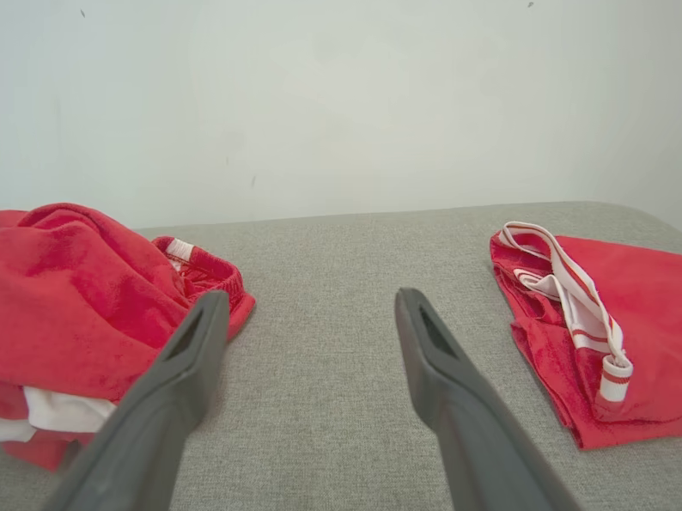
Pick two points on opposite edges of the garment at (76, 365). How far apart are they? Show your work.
Actual size: about 13.0 cm
Edges: (40, 465), (127, 228)
Size in the image = sqrt((127 - 40)^2 + (465 - 228)^2) = 252 px
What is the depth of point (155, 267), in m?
0.230
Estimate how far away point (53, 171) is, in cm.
65.0
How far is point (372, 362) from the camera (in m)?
0.265
